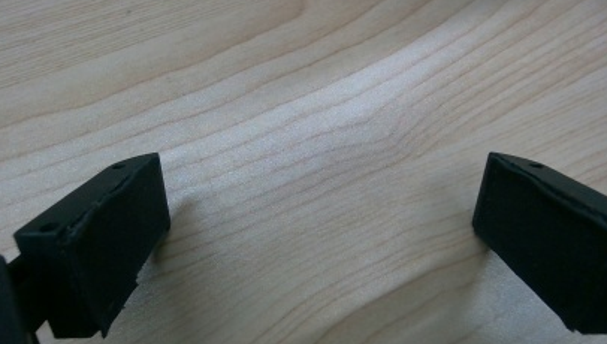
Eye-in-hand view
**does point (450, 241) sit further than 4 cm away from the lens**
Yes.

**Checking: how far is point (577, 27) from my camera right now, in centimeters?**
13.4

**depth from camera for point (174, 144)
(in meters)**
0.109

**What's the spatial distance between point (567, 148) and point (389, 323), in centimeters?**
8.6

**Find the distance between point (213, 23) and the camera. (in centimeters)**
13.0

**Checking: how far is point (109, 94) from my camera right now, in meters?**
0.116

